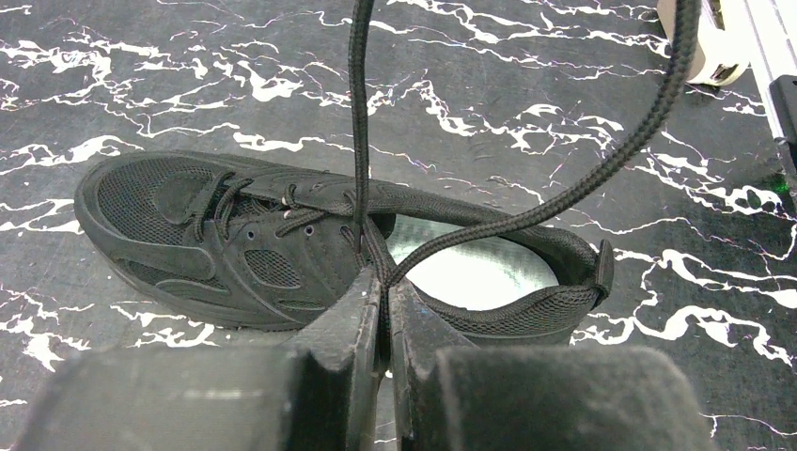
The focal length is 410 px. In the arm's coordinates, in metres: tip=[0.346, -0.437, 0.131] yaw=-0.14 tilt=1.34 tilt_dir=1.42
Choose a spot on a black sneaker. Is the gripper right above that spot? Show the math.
Black sneaker: pixel (217, 229)
Spot straight below the gripper: (377, 339)
Error right in the image ≈ -0.079 m
Error up in the image ≈ 0.035 m
Image right, in the arm's axes = (cos(yaw), sin(yaw)) = (cos(-0.14), sin(-0.14)) = (0.990, -0.140)
Image up, in the arm's axes = (-sin(yaw), cos(yaw)) = (0.140, 0.990)
Move = error right × image right + error up × image up = -0.079 × (0.990, -0.140) + 0.035 × (0.140, 0.990) = (-0.073, 0.046) m
Target = tip + move = (0.346, -0.437) + (-0.073, 0.046) = (0.273, -0.391) m
Length of the move = √((-0.073)² + 0.046²) = 0.086 m
Lined up (within 0.02 m)? 0.086 ≥ 0.02, so no
